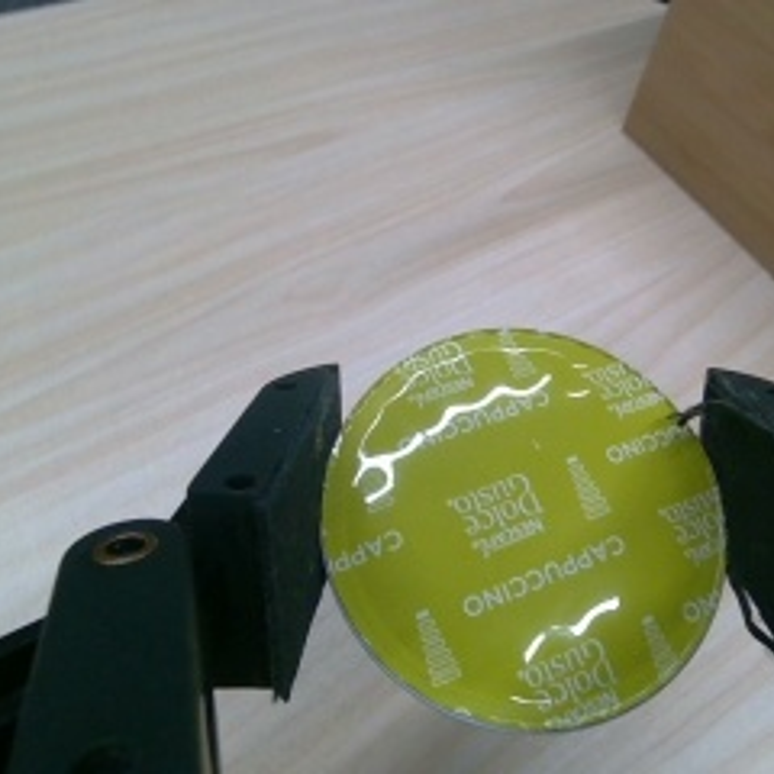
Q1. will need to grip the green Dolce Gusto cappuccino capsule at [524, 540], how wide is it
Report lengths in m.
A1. roughly 0.048 m

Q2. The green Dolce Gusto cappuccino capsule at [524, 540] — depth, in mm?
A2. 83 mm, roughly.

